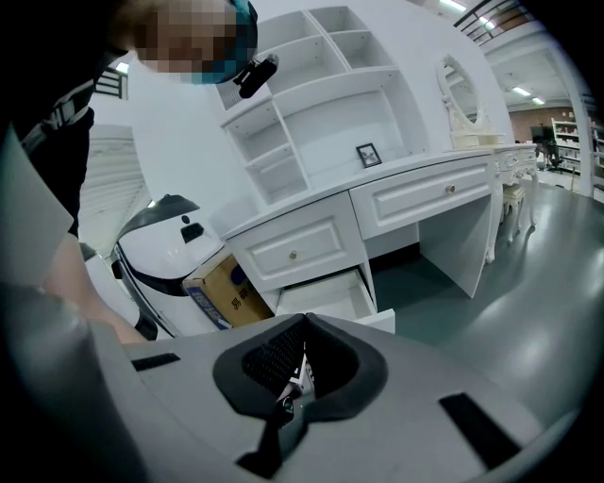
### What depth would a depth sensor at the camera report for the spot at 375,126? I need it in inches.
28.4

### The spot at 209,151 vs the spot at 387,133: is the first one nearer the camera? True or false?
False.

### Please compare the spot at 279,137 and the spot at 272,241 and say which is nearer to the camera.
spot at 272,241

### Measure how far the spot at 272,241 and the spot at 219,179 are from each other. I need it in inches.
34.6

### Estimate how far from the lens the spot at 219,179 is. I need it in inches.
36.3

### Can you tell how far the spot at 223,200 is from the camera? I need it in inches.
38.7

